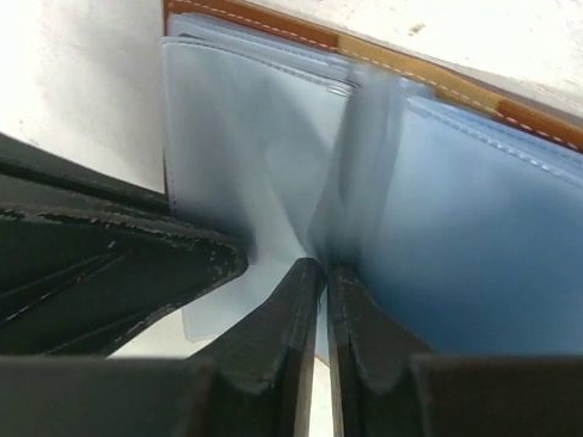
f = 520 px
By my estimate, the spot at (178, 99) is 5.8 in from the camera.
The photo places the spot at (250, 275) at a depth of 6.2 in.
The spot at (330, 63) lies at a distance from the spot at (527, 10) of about 1.8 in.
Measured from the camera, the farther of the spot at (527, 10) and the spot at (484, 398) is the spot at (527, 10).
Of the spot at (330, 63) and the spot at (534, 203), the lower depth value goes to the spot at (534, 203).
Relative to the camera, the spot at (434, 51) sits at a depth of 4.3 in.
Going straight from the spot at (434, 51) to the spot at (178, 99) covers 2.8 in.
